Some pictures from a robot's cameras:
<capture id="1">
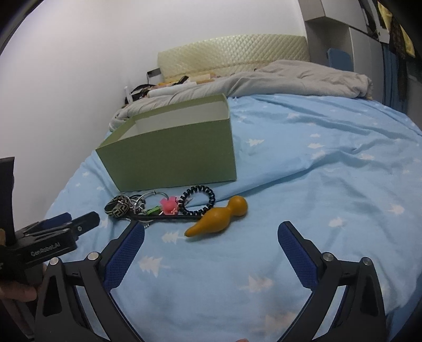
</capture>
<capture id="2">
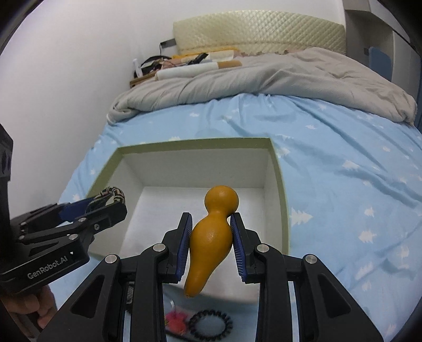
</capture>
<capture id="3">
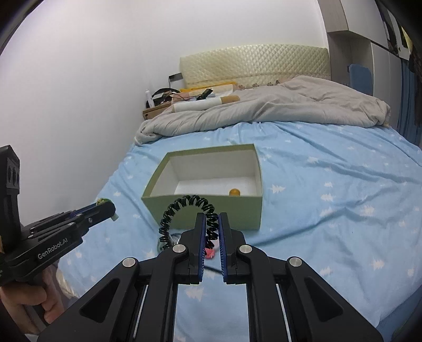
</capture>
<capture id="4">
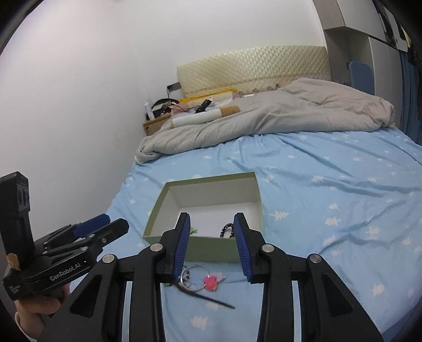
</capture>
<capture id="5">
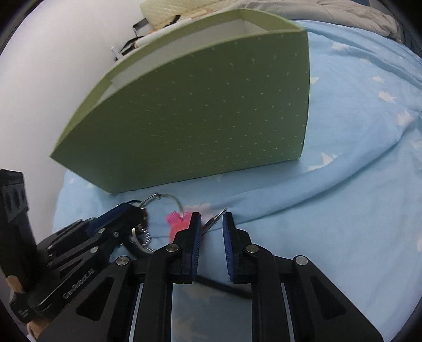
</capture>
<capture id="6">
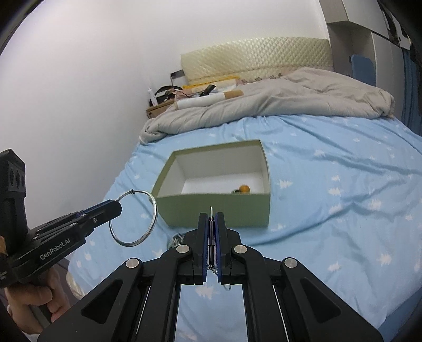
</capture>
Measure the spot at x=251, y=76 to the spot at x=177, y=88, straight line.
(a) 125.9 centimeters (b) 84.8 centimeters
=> b
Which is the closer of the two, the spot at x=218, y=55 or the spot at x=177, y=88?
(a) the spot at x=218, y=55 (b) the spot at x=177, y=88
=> a
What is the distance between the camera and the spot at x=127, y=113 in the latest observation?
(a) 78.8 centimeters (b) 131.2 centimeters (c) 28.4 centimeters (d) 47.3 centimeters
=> b
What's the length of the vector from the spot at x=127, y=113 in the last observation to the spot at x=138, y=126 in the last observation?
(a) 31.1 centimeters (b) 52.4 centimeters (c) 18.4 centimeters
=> c
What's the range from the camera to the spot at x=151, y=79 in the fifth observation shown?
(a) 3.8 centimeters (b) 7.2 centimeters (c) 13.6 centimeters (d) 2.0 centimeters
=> b
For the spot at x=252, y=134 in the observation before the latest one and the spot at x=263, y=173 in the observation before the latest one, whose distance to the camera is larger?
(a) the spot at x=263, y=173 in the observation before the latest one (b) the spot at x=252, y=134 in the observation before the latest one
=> a
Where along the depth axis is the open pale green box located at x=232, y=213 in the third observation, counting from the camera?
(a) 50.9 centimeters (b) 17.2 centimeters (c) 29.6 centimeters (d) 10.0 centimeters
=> c
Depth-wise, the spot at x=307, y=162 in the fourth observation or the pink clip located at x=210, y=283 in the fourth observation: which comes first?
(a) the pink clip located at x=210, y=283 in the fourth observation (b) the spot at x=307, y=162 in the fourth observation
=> a
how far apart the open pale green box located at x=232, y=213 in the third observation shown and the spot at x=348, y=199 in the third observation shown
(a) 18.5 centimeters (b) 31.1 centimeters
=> b
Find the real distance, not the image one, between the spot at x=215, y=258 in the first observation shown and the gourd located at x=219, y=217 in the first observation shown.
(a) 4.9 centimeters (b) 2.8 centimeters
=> a
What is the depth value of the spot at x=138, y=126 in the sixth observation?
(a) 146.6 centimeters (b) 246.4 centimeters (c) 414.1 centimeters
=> a
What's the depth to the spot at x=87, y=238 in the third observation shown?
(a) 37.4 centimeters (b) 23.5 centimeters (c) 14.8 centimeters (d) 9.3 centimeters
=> a
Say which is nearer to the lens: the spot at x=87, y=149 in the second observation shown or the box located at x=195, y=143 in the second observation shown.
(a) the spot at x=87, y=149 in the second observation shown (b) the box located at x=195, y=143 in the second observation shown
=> b
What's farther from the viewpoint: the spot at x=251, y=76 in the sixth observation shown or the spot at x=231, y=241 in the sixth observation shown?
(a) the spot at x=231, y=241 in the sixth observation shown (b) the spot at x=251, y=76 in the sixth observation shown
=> b
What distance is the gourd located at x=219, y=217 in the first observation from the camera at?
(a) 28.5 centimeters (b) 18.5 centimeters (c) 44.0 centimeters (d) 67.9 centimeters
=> b
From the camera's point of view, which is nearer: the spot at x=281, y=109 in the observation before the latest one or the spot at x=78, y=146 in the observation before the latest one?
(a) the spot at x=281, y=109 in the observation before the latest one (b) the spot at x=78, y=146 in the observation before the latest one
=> a
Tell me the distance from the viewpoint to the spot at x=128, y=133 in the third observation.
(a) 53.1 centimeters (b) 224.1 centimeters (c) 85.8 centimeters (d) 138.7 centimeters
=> d
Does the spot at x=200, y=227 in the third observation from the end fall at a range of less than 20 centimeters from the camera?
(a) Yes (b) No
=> b
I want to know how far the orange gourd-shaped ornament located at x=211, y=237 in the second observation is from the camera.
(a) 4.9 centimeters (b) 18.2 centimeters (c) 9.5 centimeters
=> c
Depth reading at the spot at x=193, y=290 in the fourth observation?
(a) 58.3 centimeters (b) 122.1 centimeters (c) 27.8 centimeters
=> c
